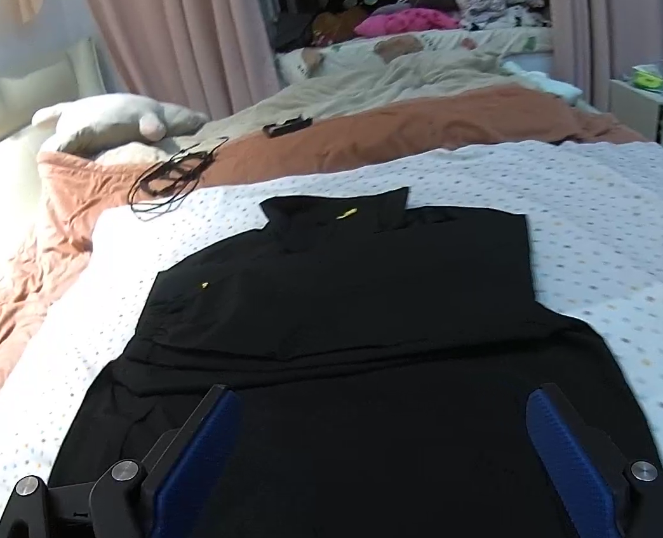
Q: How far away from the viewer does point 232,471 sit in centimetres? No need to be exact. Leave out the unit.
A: 29
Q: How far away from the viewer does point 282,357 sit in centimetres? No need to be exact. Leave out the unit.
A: 38
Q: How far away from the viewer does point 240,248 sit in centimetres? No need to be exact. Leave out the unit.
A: 60
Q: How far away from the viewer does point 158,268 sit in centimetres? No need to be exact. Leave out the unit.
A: 66
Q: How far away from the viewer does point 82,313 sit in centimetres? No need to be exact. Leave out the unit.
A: 61
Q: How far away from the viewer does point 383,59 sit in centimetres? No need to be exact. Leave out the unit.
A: 137
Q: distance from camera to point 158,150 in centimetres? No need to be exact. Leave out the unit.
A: 102
